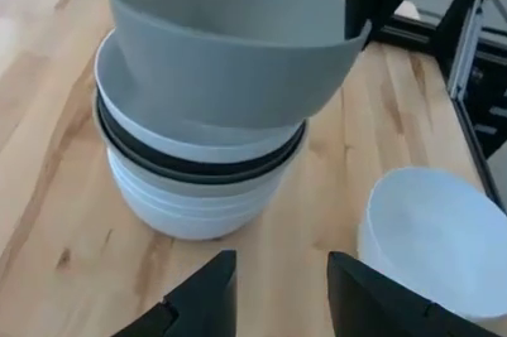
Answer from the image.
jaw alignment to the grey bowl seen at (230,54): Left by 0.018 meters / up by 0.053 meters
